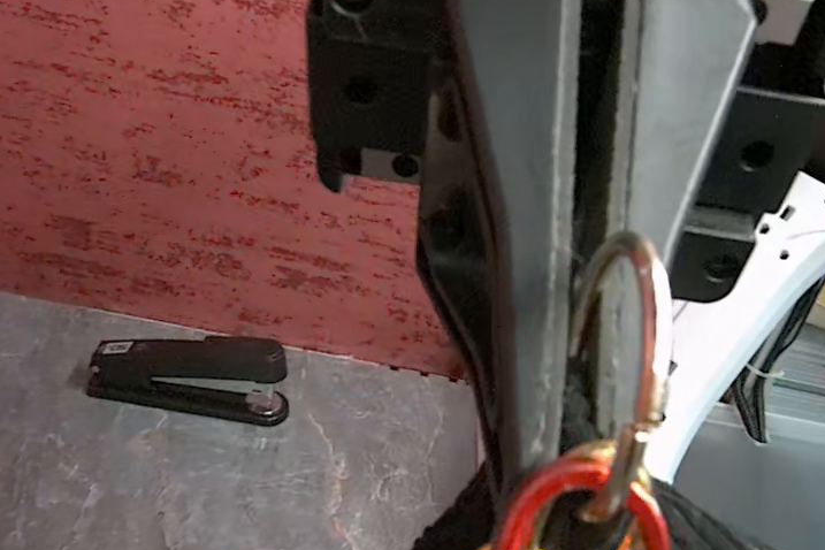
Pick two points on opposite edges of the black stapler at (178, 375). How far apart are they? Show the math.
Real size: about 14.3 cm
Endpoints: (89, 368), (278, 383)
Size in the image = sqrt((278 - 89)^2 + (383 - 368)^2) = 190 px
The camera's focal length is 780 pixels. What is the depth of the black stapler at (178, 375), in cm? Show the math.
Distance = focal length * real size / size in the image = 780 * 14.3 / 190 = 58.7 cm
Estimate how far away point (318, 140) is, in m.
0.163
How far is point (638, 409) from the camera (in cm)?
10.2
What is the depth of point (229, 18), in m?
0.632
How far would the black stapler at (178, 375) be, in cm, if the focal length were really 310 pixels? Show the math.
Distance = focal length * real size / size in the image = 310 * 14.3 / 190 = 23.3 cm
